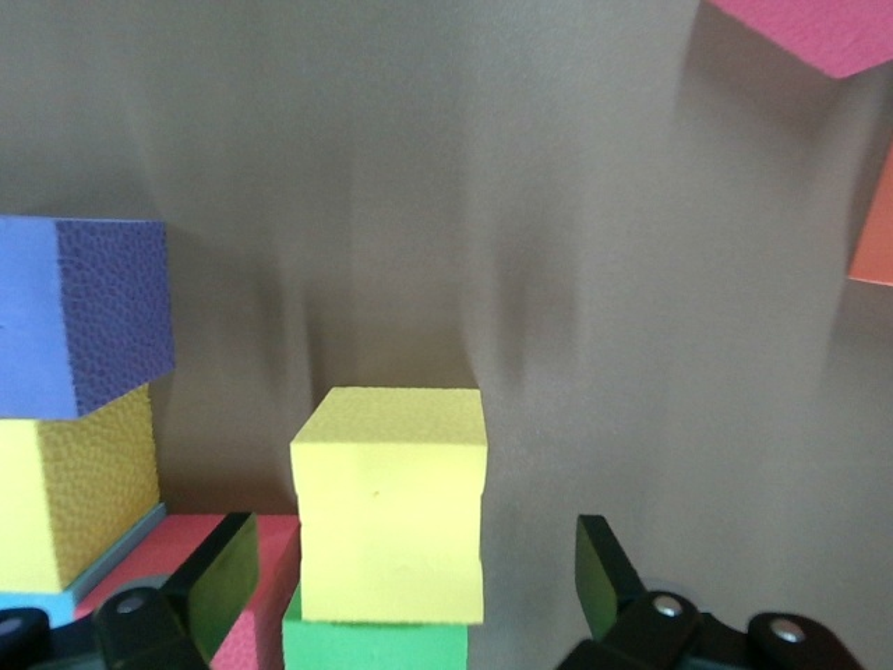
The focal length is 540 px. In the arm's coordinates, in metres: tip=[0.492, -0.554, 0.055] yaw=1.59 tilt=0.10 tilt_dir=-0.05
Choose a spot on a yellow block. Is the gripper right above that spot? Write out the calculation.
Yellow block: pixel (389, 504)
Spot straight below the gripper: (416, 545)
Gap right in the image ≈ -0.007 m
Gap up in the image ≈ 0.015 m
Image right, in the arm's axes = (cos(yaw), sin(yaw)) = (cos(1.59), sin(1.59)) = (-0.019, 1.000)
Image up, in the arm's axes = (-sin(yaw), cos(yaw)) = (-1.000, -0.019)
Move = gap right × image right + gap up × image up = -0.007 × (-0.019, 1.000) + 0.015 × (-1.000, -0.019) = (-0.015, -0.007) m
Target = tip + move = (0.492, -0.554) + (-0.015, -0.007) = (0.477, -0.561) m
Distance to move = √((-0.015)² + (-0.007)²) = 0.017 m
Lined up (within 0.02 m)? 0.017 < 0.02, so yes
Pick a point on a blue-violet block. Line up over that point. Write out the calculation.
Blue-violet block: pixel (83, 314)
Spot straight below the gripper: (416, 545)
Gap right in the image ≈ -0.102 m
Gap up in the image ≈ 0.071 m
Image right, in the arm's axes = (cos(yaw), sin(yaw)) = (cos(1.59), sin(1.59)) = (-0.019, 1.000)
Image up, in the arm's axes = (-sin(yaw), cos(yaw)) = (-1.000, -0.019)
Move = gap right × image right + gap up × image up = -0.102 × (-0.019, 1.000) + 0.071 × (-1.000, -0.019) = (-0.069, -0.103) m
Target = tip + move = (0.492, -0.554) + (-0.069, -0.103) = (0.423, -0.657) m
Distance to move = √((-0.069)² + (-0.103)²) = 0.124 m
Lined up before the move (within 0.02 m)? 0.124 ≥ 0.02, so no
